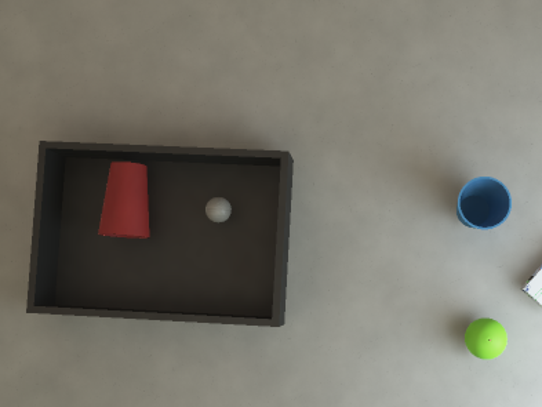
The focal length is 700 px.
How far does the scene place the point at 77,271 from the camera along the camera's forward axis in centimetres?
114.2

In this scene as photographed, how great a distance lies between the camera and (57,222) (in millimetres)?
1142

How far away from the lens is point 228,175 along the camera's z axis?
3.707 ft

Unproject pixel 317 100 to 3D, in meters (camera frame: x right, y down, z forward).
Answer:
(0.075, -0.164, 1.130)

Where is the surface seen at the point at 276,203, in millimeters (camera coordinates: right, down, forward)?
(9, 0, 1114)

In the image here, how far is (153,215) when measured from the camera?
1137 mm

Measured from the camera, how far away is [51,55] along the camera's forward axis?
3.920 ft

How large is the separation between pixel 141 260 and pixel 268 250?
0.203 meters

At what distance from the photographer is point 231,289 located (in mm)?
1107

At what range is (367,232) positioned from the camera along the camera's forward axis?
3.588 feet

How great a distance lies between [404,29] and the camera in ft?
3.695
